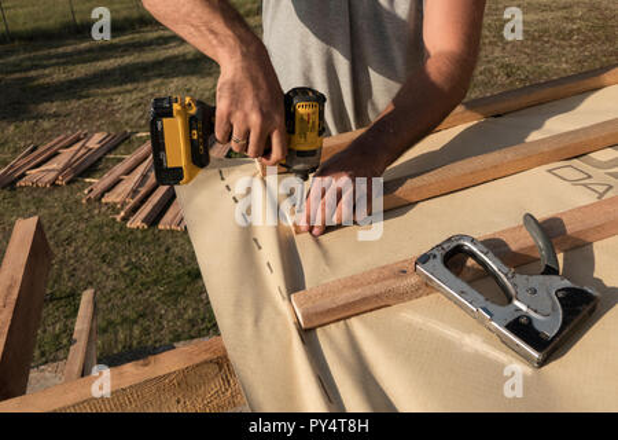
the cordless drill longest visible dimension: 20 cm
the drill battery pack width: 7 cm
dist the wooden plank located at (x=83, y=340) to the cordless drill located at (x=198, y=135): 54 cm
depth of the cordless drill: 80 cm
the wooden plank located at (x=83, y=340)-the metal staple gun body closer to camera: The metal staple gun body
